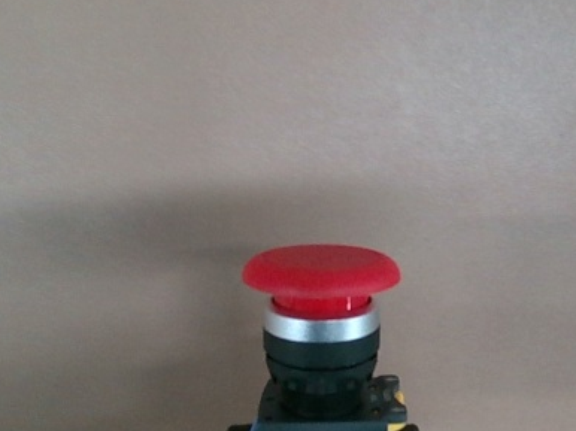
What is the maximum extent of the red-capped button? Answer in a sentence.
Along its longest axis, the red-capped button measures 3.6 centimeters.
I want to know how far the red-capped button is from the camera. Answer in a sentence.
The camera sees the red-capped button at a depth of 12.9 centimeters.
